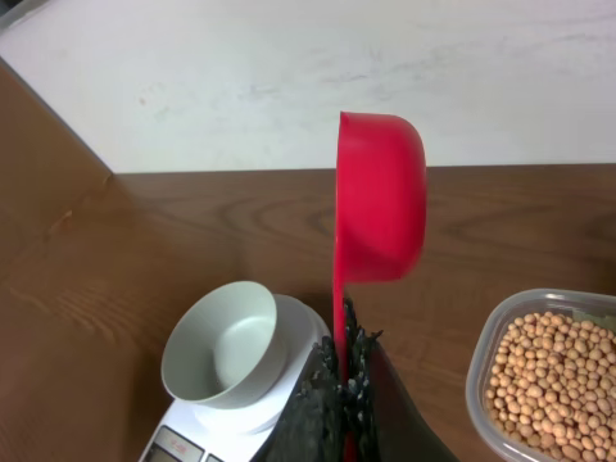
How far from the camera would you say the spot at (610, 370) is? Roughly is fine. Reply in plain English. Looks like 243 millimetres.
How far does the spot at (55, 159) lie from the point of view of this shot? Roughly is fine. Reply in plain English. The spot at (55, 159) sits about 983 millimetres away.
is the camera less than 40 millimetres away from the spot at (354, 377)
Return a boolean. False
Roughly how far is the spot at (610, 370) from the spot at (354, 377) in the actual scene? Roughly is fine. Reply in plain English. Roughly 248 millimetres in a straight line.
